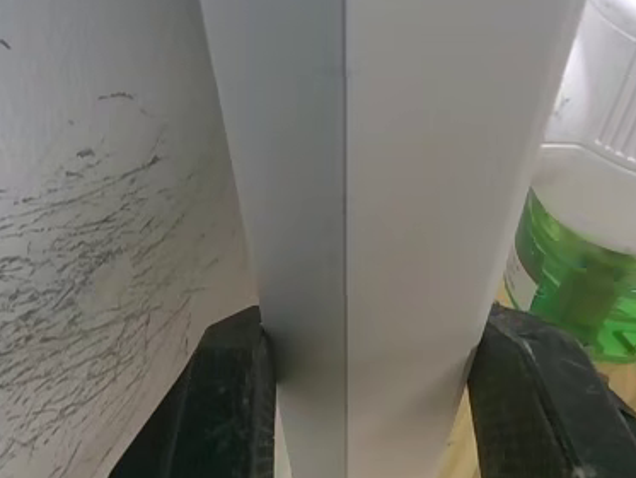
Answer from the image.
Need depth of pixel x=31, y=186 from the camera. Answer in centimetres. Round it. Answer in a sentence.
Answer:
I'd estimate 9 cm.
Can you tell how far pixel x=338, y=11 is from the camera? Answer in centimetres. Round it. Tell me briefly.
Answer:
Approximately 5 cm.
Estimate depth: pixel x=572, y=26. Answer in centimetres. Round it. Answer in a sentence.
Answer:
It's 6 cm away.
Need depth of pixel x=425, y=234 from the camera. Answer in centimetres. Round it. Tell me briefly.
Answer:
Somewhere near 7 cm.
